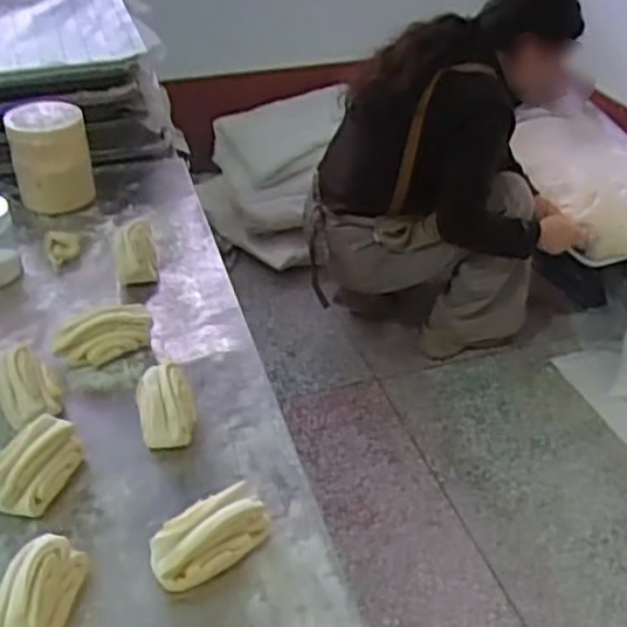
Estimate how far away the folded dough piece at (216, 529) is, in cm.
63.6
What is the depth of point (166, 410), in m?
0.737
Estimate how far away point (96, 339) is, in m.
0.815
